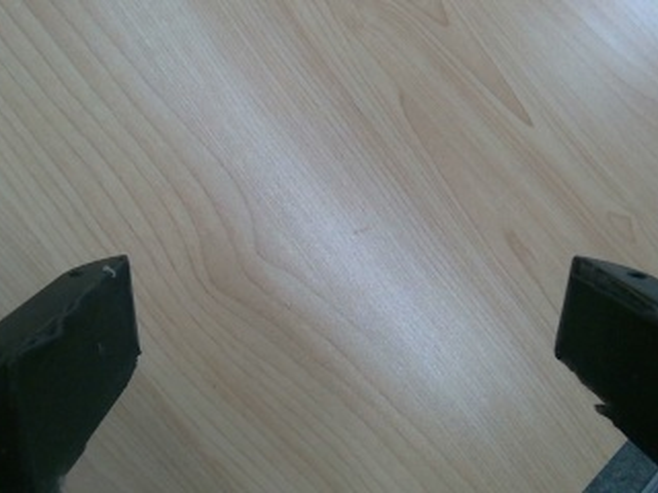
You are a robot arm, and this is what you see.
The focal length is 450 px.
Say which is more distant from the camera: the point at 52,467 or the point at 297,33. Answer in a sentence.
Answer: Of the point at 52,467 and the point at 297,33, the camera is farther from the point at 297,33.
For this image, determine the depth of the point at 490,290. Answer in a sentence.
Answer: The point at 490,290 lies at roughly 23.0 centimeters from the camera.
Please tell me the depth of the point at 192,235 as seen from the camera. Answer in a sentence.
Answer: From the viewpoint of this photo, the point at 192,235 is 20.4 centimeters away.
Find the depth of the point at 274,315. Answer in a sentence.
Answer: In camera coordinates, the point at 274,315 has a depth of 20.6 centimeters.
How far off is the point at 247,233 from whoever took this picture? Answer in a sentence.
Answer: The point at 247,233 is at a depth of 20.9 centimeters.
how far away is the point at 120,179 from the camera in this shot
Answer in a sentence.
Answer: The camera sees the point at 120,179 at a depth of 20.1 centimeters.
